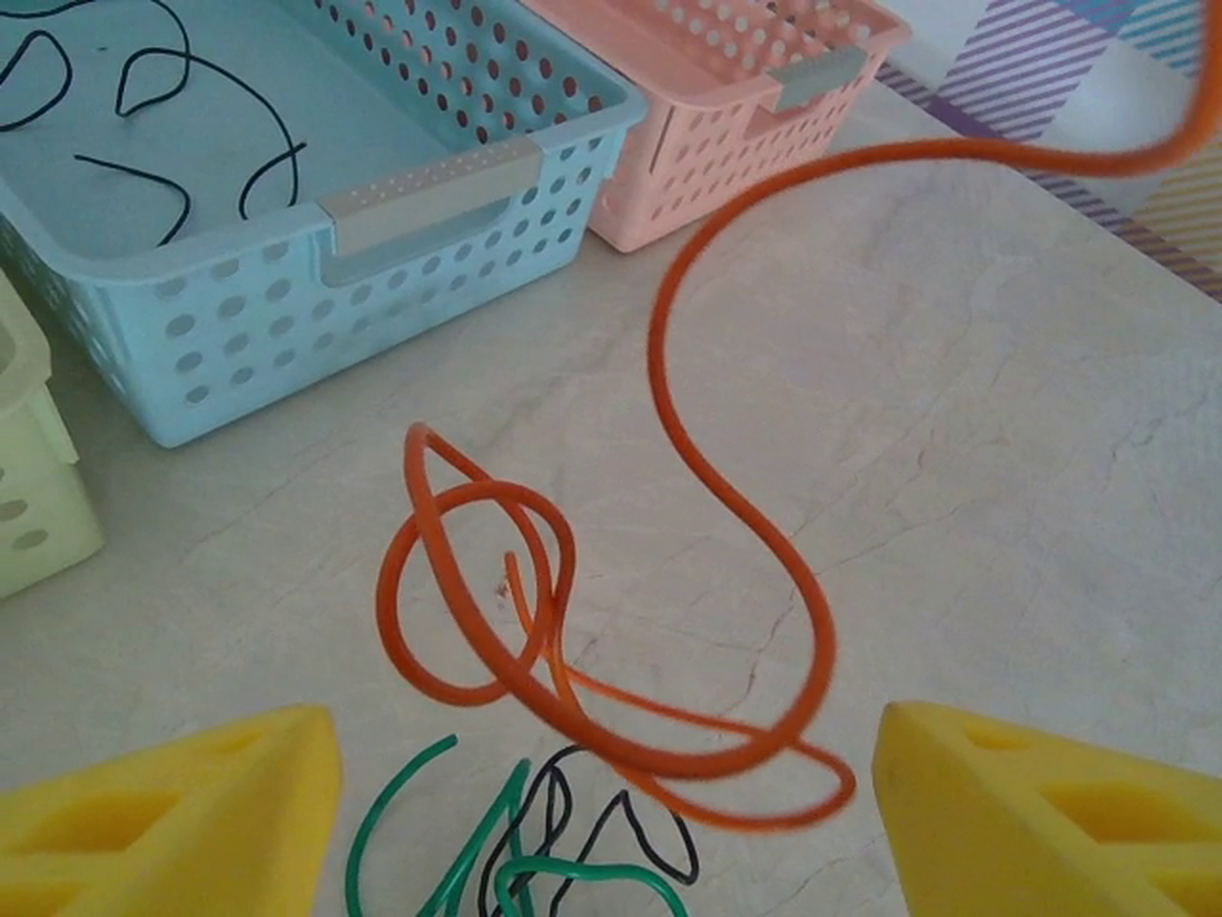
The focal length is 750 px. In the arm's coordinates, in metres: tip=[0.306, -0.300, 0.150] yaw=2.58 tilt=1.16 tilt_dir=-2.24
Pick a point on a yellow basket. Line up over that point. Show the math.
Yellow basket: pixel (48, 524)
Where the gripper would land: (500, 889)
Error right in the image ≈ -0.125 m
Error up in the image ≈ 0.081 m
Image right, in the arm's axes = (cos(yaw), sin(yaw)) = (cos(2.58), sin(2.58)) = (-0.846, 0.533)
Image up, in the arm's axes = (-sin(yaw), cos(yaw)) = (-0.533, -0.846)
Move = error right × image right + error up × image up = -0.125 × (-0.846, 0.533) + 0.081 × (-0.533, -0.846) = (0.063, -0.135) m
Goal = tip + move = (0.306, -0.300) + (0.063, -0.135) = (0.369, -0.435) m
Distance to move = √(0.063² + (-0.135)²) = 0.149 m
Already lined up (within 0.02 m)? 0.149 ≥ 0.02, so no
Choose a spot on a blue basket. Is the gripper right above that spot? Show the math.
Blue basket: pixel (461, 128)
Where the gripper would land: (500, 889)
Error right in the image ≈ -0.044 m
Error up in the image ≈ 0.320 m
Image right, in the arm's axes = (cos(yaw), sin(yaw)) = (cos(2.58), sin(2.58)) = (-0.846, 0.533)
Image up, in the arm's axes = (-sin(yaw), cos(yaw)) = (-0.533, -0.846)
Move = error right × image right + error up × image up = -0.044 × (-0.846, 0.533) + 0.320 × (-0.533, -0.846) = (-0.133, -0.294) m
Goal = tip + move = (0.306, -0.300) + (-0.133, -0.294) = (0.173, -0.594) m
Distance to move = √((-0.133)² + (-0.294)²) = 0.323 m
Lined up (within 0.02 m)? 0.323 ≥ 0.02, so no
